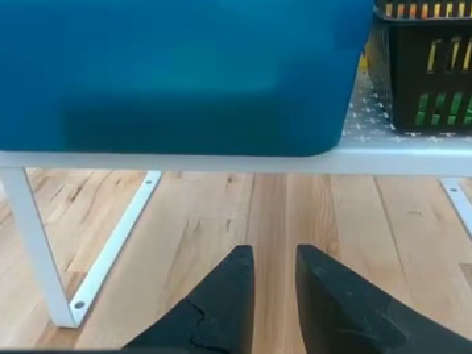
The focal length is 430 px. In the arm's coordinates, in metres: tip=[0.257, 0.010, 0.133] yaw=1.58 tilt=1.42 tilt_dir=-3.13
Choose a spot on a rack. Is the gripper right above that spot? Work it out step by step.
Rack: pixel (263, 165)
Spot straight below the gripper: below the image
Error right in the image ~ 0.000 m
Error up in the image ~ 0.088 m
Image right, in the arm's axes = (cos(yaw), sin(yaw)) = (cos(1.58), sin(1.58)) = (-0.009, 1.000)
Image up, in the arm's axes = (-sin(yaw), cos(yaw)) = (-1.000, -0.009)
Move = error right * image right + error up * image up = 0.000 * (-0.009, 1.000) + 0.088 * (-1.000, -0.009) = (-0.088, -0.001) m
New position = tip + move = (0.257, 0.010) + (-0.088, -0.001) = (0.169, 0.009) m
Distance to move = sqrt((-0.088)**2 + (-0.001)**2) = 0.088 m
Lined up (within 0.02 m)? 0.088 >= 0.02, so no
